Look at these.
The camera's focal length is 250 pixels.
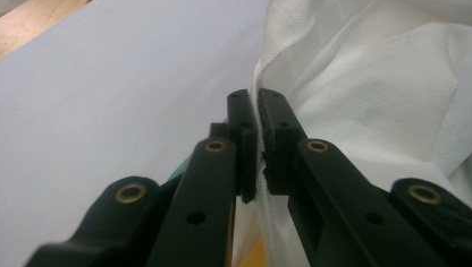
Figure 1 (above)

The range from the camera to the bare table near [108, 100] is 0.180 metres.
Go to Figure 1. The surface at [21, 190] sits 0.149 metres from the camera.
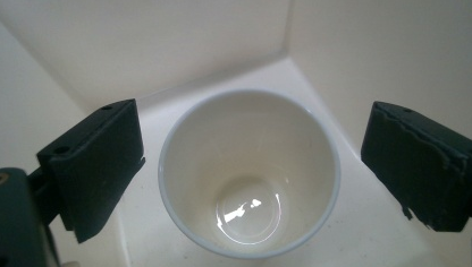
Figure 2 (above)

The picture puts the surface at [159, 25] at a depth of 0.202 metres.
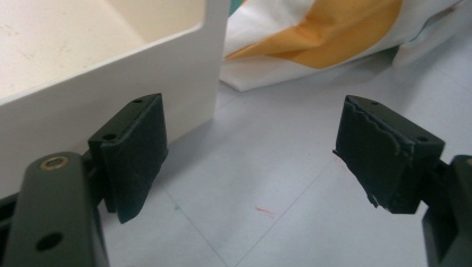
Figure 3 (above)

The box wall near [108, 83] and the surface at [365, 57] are 0.268 metres apart.
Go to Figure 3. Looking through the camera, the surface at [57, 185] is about 0.061 metres away.
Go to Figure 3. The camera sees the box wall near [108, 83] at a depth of 0.103 metres.
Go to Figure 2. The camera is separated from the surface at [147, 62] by 0.224 metres.
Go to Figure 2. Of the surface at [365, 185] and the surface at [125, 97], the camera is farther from the surface at [125, 97].
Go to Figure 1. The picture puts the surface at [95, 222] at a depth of 0.053 metres.
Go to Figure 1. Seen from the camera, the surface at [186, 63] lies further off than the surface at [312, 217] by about 0.127 metres.
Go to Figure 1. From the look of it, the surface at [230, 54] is 0.201 metres from the camera.
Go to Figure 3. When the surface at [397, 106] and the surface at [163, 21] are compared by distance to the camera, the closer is the surface at [163, 21].
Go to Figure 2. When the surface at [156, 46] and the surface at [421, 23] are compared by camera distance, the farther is the surface at [156, 46].
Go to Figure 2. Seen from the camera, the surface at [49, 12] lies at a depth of 0.169 metres.
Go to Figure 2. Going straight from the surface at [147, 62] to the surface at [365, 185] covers 0.214 metres.
